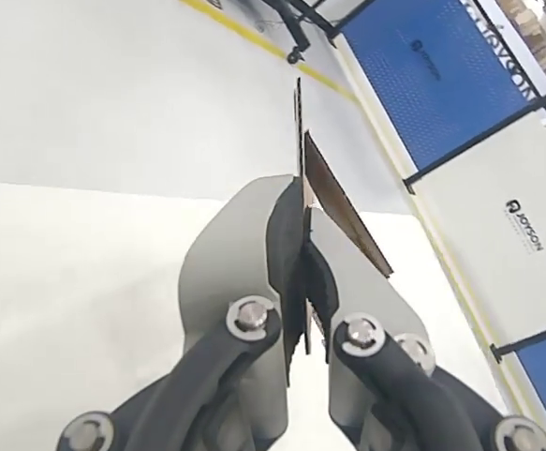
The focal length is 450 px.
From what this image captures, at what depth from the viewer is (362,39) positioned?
12.517ft

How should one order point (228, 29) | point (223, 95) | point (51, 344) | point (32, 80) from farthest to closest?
point (228, 29) > point (223, 95) > point (32, 80) > point (51, 344)

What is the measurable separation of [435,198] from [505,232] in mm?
580

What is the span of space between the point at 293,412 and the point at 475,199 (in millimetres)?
3254

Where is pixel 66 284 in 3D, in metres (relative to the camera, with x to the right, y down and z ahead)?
(-0.124, 0.035, 0.275)

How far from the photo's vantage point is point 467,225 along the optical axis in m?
3.29

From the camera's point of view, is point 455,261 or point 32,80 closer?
point 32,80

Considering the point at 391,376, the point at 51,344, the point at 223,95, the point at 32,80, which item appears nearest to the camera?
the point at 391,376

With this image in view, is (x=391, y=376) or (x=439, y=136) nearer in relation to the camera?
(x=391, y=376)

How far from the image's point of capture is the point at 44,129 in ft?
3.76

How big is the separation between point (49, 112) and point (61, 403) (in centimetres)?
112.4

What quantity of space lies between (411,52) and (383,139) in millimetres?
733

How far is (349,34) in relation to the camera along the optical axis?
389.2 cm

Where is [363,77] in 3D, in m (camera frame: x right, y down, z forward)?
(0.785, -1.281, 3.805)

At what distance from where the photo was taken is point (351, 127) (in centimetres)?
315.7

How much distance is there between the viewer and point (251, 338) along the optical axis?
88 mm

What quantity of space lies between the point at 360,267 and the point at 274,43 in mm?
2888

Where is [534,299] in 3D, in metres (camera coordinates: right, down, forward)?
(1.833, 0.522, 3.009)

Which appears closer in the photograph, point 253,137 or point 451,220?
point 253,137

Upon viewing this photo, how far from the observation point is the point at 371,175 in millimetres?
2977

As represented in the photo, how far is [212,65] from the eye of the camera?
2.00 metres

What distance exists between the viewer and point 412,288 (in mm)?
780

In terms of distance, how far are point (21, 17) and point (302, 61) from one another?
2066 millimetres
